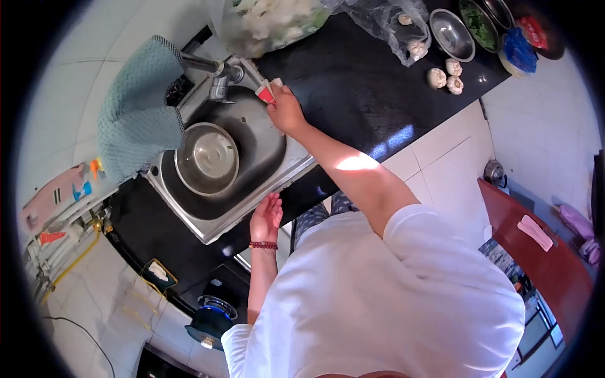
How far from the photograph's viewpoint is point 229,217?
1.901 feet

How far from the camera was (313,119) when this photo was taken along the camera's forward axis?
0.495 meters

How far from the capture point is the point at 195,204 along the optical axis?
684mm

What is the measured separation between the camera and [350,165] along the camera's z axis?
316mm

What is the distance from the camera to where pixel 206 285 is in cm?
78.9

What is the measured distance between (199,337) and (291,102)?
1.017 metres

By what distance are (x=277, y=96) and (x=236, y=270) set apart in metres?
0.658

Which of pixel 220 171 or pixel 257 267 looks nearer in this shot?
pixel 257 267

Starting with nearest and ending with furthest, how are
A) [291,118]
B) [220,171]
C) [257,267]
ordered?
[291,118]
[257,267]
[220,171]

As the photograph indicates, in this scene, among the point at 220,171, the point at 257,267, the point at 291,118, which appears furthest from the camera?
the point at 220,171

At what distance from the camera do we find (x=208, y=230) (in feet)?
1.969

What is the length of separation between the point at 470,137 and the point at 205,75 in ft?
5.803

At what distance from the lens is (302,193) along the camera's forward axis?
0.560 metres

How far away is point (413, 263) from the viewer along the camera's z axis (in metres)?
0.180

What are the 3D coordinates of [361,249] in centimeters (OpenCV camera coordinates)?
(7.2, 7.4, 27.1)

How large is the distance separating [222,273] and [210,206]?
293 mm

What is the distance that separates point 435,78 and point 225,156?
71.4 cm

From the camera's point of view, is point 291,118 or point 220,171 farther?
point 220,171

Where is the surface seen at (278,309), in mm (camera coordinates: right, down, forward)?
(-51, 170, 259)

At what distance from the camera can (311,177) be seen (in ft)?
1.786

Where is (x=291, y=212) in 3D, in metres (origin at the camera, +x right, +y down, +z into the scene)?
(-0.063, 0.042, 0.580)

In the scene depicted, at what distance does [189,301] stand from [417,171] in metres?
1.760
